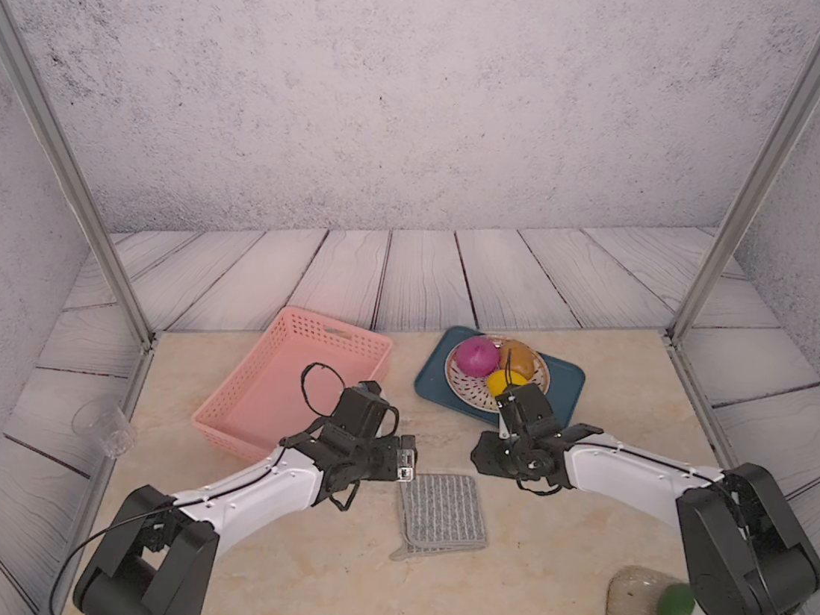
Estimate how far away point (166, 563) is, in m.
0.461
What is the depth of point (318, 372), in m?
0.727
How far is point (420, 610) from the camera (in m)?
0.856
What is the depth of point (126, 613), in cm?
47.7
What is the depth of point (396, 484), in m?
0.989
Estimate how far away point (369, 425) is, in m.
0.728
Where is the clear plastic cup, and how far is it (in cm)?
(105, 422), 104.8 cm
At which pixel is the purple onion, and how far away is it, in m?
(475, 357), 1.109 m
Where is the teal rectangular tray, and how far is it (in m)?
(432, 382), 1.143 m
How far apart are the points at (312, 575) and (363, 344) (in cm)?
46.1
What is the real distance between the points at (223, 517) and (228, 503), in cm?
2.1
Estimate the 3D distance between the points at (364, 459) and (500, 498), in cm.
33.0
